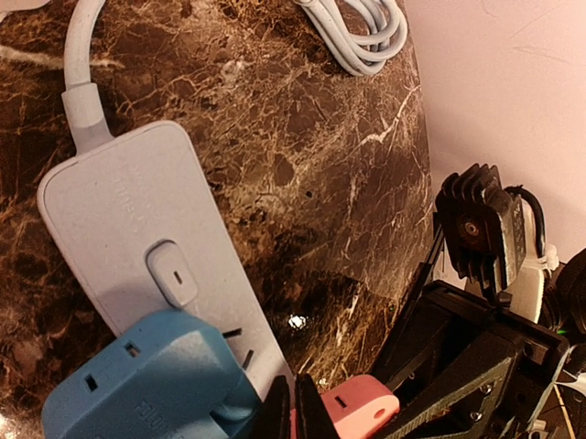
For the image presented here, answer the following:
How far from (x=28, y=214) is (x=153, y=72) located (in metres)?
0.06

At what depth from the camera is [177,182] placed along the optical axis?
0.08m

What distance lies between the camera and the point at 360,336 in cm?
26.1

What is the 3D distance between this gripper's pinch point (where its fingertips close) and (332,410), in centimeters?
2.8

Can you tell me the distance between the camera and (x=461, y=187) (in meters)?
0.12

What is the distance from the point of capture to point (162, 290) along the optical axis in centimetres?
7.7

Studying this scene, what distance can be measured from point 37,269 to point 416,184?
1.166 feet

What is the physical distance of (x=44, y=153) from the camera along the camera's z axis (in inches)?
2.80

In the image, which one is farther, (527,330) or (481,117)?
(481,117)

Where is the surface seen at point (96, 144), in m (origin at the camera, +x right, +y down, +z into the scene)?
(-0.048, -0.019, 0.068)

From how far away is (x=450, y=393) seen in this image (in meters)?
0.11

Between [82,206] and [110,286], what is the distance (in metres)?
0.02

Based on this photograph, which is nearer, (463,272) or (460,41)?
(463,272)

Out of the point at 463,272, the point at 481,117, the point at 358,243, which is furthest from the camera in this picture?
the point at 481,117

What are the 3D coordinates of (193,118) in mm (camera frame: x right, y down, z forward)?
(-35, -39, 111)

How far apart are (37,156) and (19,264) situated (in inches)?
1.25

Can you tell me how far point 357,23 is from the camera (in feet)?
0.66

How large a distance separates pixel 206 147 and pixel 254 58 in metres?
0.05

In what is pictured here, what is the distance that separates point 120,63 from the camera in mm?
85

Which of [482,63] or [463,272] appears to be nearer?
[463,272]

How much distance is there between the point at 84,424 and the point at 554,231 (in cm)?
58.3

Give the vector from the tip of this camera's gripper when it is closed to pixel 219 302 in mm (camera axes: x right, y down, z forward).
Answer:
(-23, -29, 0)

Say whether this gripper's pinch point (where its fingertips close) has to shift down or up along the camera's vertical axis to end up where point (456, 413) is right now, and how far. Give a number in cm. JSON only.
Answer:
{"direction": "down", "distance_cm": 4.8}

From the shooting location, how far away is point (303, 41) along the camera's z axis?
157mm

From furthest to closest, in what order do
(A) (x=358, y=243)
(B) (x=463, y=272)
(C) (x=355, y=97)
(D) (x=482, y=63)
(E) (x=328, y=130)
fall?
(D) (x=482, y=63)
(A) (x=358, y=243)
(C) (x=355, y=97)
(E) (x=328, y=130)
(B) (x=463, y=272)

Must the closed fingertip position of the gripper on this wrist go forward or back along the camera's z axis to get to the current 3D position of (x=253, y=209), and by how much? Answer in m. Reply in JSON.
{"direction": "forward", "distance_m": 0.050}

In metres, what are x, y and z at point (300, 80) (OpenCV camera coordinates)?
(0.008, -0.076, 0.159)
